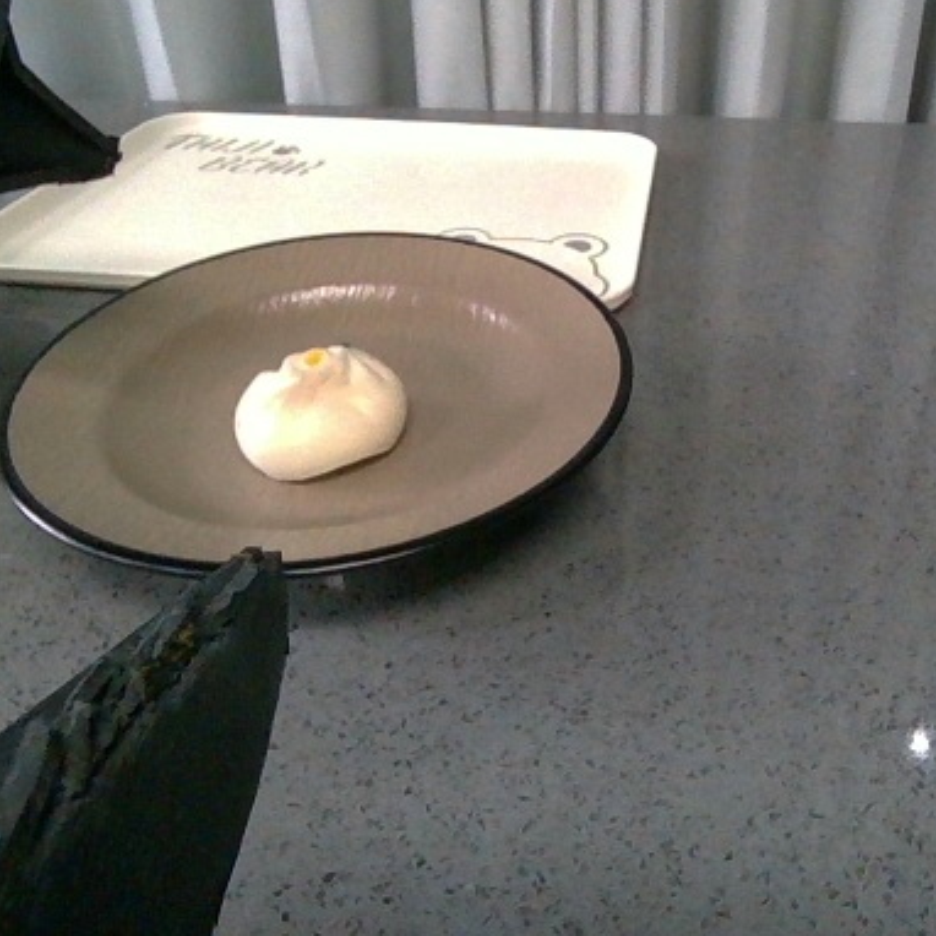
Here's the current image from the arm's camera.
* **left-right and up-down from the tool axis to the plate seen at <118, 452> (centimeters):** left by 17.3; down by 13.0
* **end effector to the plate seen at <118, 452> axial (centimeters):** 20.4
